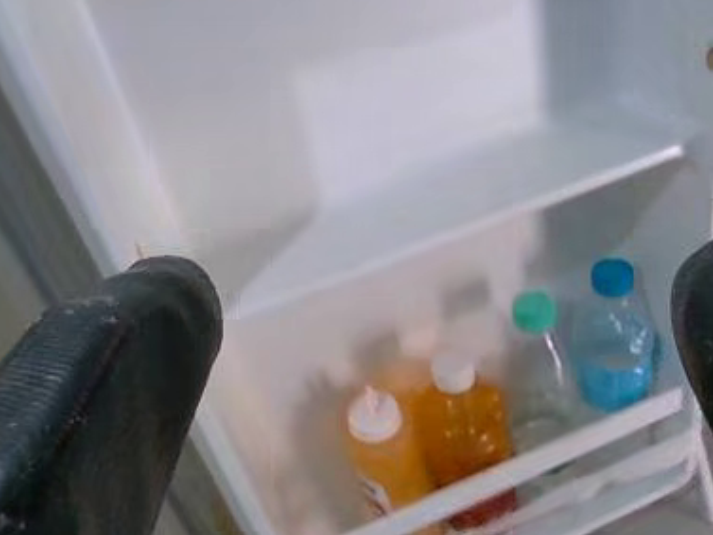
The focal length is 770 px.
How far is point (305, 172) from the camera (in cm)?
47.0
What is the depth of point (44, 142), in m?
0.33
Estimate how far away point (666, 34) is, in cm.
46.4
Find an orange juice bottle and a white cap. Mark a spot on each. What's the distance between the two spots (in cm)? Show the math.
Orange juice bottle: pixel (460, 418), depth ~ 57.7 cm
White cap: pixel (373, 418), depth ~ 57.5 cm
Difference across the image ~ 6.5 cm
Depth difference = 57.7 - 57.5 = 0.2 cm
Total distance = sqrt(difference across the image**2 + depth difference**2) = sqrt(6.5**2 + 0.2**2) = 6.5 cm
